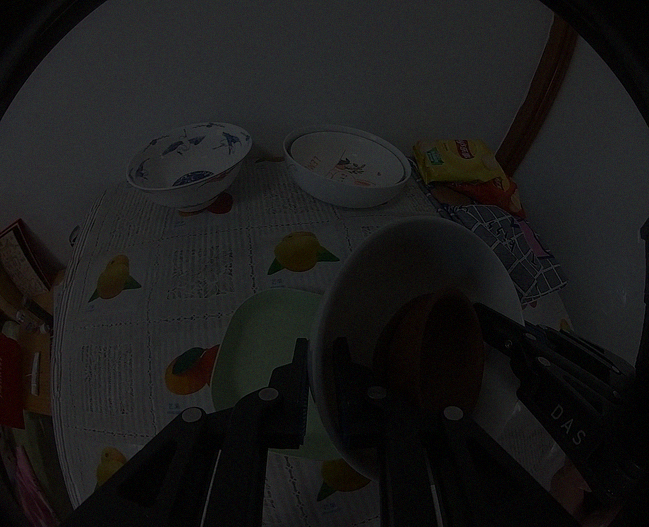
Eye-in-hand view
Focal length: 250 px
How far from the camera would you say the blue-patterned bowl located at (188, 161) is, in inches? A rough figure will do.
roughly 13in
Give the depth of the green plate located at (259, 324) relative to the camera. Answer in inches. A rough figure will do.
roughly 9in
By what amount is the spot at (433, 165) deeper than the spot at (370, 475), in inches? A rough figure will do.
roughly 12in
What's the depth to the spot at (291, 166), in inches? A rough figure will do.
roughly 12in
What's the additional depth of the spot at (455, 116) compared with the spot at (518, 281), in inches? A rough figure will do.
roughly 5in
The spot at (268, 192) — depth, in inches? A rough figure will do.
roughly 14in
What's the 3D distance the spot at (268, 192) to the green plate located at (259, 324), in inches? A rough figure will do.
roughly 8in
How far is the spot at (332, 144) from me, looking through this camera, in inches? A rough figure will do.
roughly 15in
